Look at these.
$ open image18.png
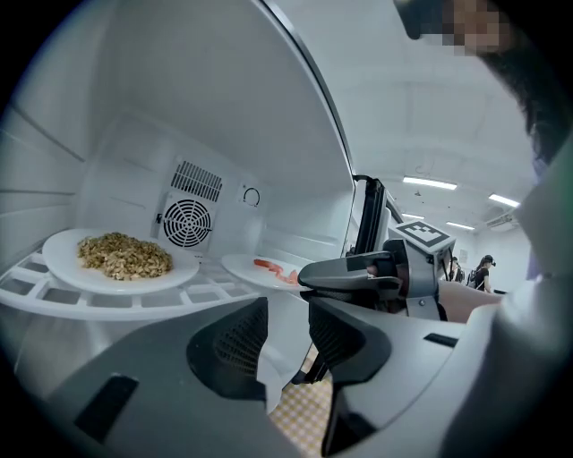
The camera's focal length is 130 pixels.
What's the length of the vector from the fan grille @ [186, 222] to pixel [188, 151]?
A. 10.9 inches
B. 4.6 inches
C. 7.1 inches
B
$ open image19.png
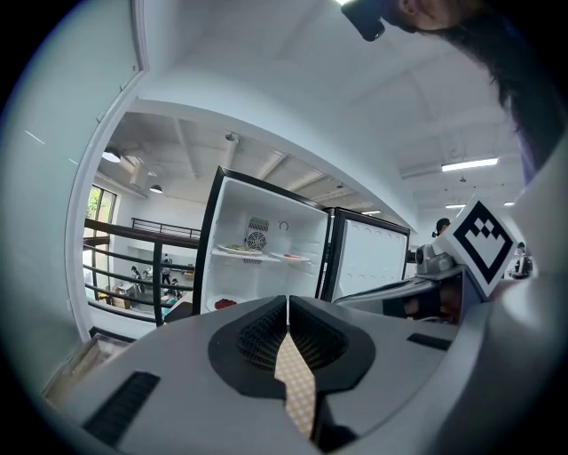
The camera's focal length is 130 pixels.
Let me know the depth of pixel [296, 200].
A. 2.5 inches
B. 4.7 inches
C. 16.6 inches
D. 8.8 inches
C
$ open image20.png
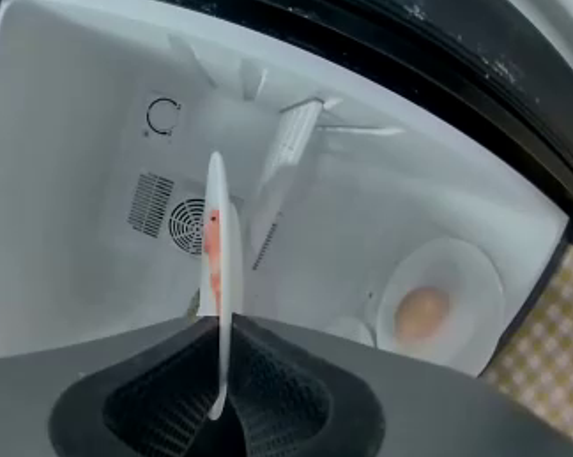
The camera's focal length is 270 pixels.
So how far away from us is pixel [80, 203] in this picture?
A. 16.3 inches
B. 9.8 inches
B
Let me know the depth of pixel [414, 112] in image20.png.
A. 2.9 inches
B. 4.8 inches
B
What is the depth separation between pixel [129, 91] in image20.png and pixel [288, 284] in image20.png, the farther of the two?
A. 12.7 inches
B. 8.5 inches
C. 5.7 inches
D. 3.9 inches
C
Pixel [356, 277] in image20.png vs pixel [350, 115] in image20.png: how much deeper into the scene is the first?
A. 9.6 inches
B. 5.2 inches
A
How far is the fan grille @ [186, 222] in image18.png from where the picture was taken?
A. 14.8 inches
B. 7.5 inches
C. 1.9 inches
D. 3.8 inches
B
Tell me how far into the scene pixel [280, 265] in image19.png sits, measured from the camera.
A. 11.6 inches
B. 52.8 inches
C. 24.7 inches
C
